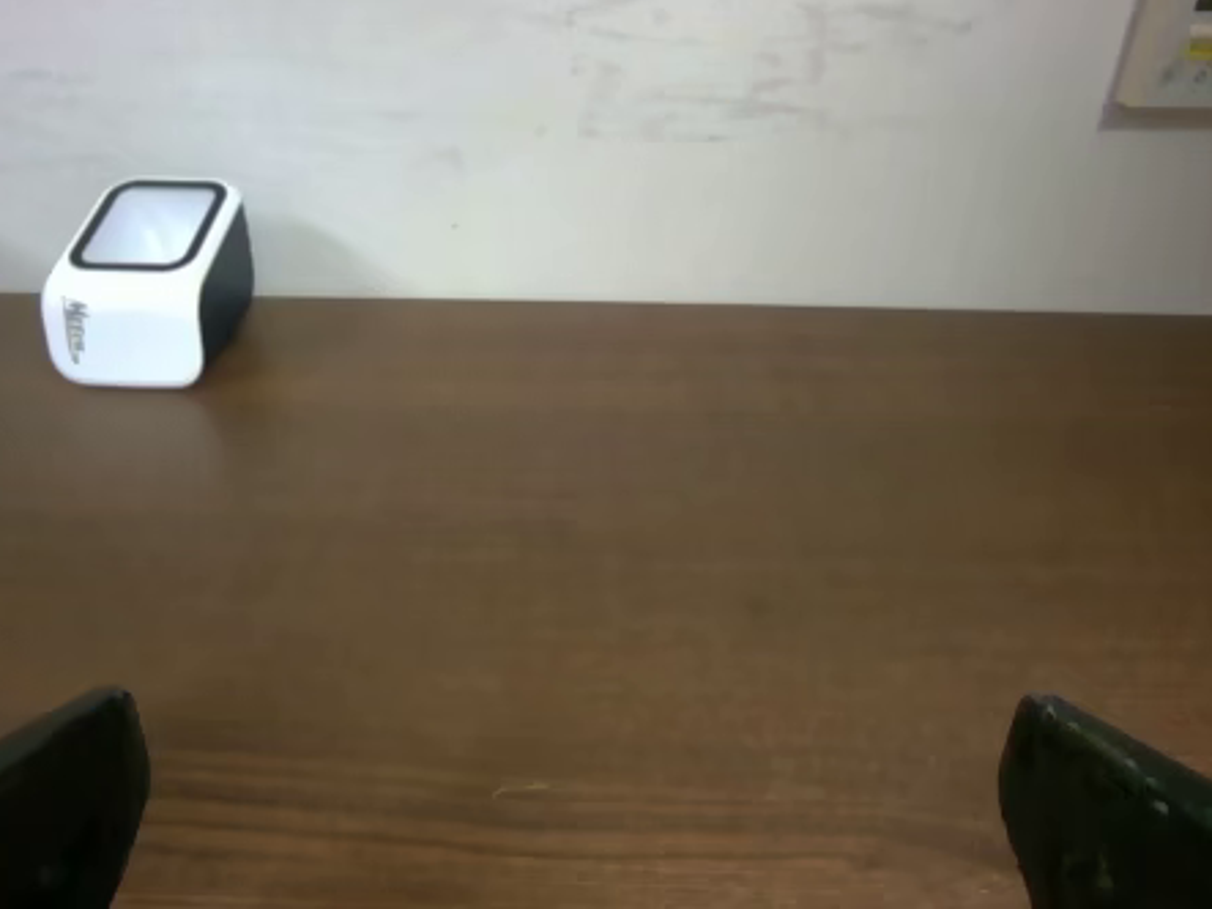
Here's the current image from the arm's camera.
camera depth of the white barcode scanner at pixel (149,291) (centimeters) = 48.6
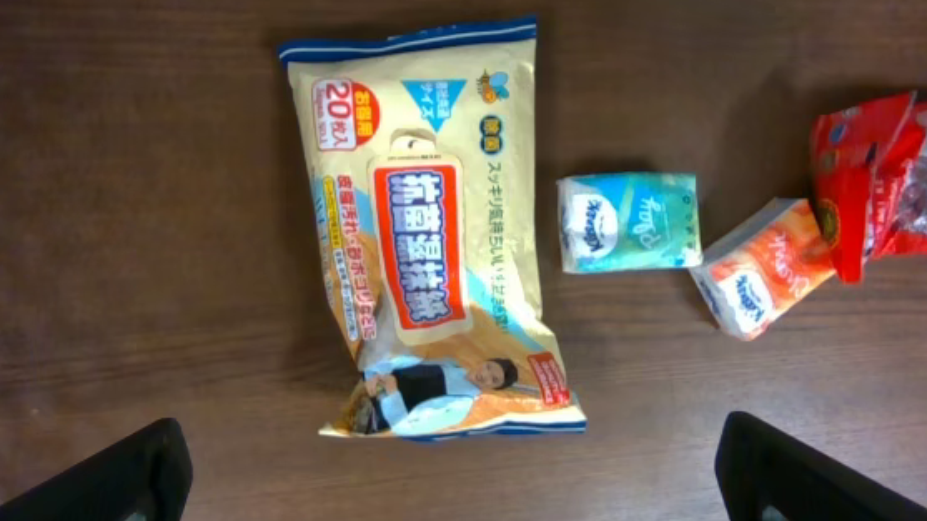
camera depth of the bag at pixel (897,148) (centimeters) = 29.1
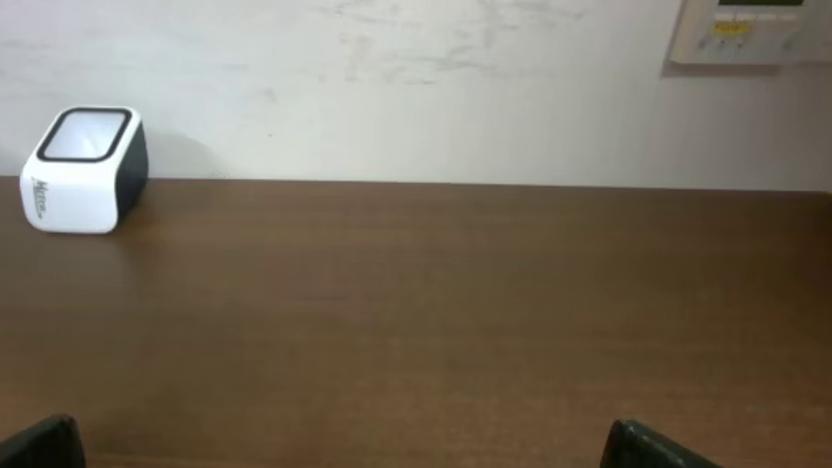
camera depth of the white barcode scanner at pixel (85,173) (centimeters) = 48.6
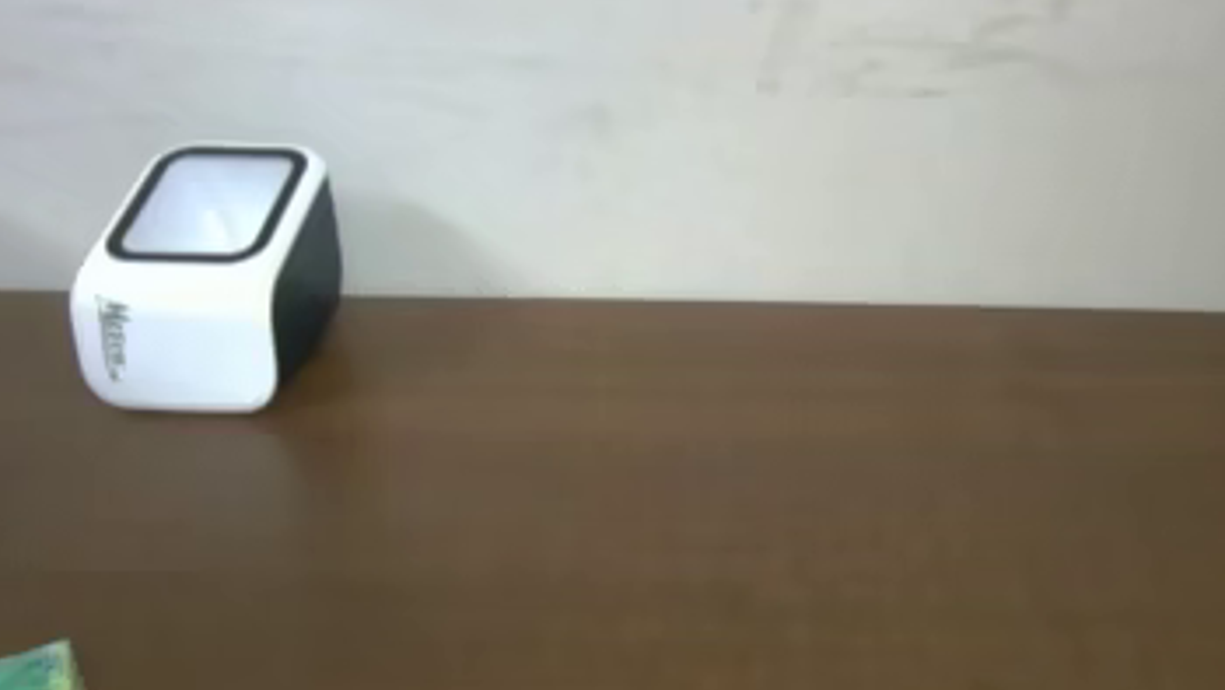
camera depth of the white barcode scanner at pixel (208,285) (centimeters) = 48.7
